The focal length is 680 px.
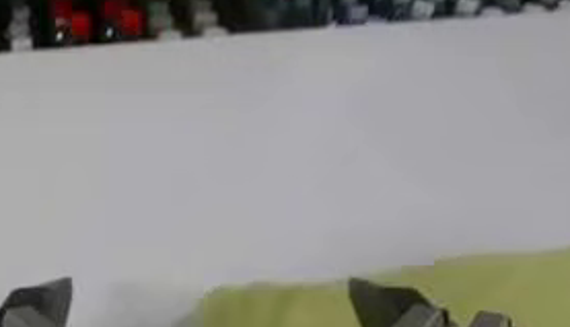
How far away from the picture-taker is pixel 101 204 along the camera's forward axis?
305mm

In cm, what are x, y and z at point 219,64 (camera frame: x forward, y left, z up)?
(43.5, 4.4, 6.4)

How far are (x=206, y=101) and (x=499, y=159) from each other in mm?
159

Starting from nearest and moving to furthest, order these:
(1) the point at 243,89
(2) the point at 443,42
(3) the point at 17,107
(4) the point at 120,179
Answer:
(4) the point at 120,179, (3) the point at 17,107, (1) the point at 243,89, (2) the point at 443,42

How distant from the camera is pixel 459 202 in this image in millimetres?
340

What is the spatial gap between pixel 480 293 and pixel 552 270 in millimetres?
38

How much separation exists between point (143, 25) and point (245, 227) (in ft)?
2.757

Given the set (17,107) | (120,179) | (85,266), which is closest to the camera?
(85,266)

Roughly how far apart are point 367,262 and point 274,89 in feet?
0.502

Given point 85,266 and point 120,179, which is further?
point 120,179

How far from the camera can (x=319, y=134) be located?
1.240 ft

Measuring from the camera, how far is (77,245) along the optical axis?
280 mm

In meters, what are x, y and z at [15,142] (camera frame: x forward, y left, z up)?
(0.337, 0.141, 0.010)

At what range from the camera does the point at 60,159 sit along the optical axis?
1.081 ft

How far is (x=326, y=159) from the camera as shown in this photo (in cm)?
35.7

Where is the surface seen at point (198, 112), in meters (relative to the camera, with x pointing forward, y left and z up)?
(0.383, 0.050, 0.029)

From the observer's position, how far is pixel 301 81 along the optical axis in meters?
0.427

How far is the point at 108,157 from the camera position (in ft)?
1.103

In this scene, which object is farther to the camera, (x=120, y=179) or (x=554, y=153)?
(x=554, y=153)

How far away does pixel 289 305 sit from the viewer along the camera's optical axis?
0.268 m

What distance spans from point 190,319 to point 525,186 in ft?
0.620

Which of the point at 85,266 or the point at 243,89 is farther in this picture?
the point at 243,89

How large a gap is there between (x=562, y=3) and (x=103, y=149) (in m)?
1.134
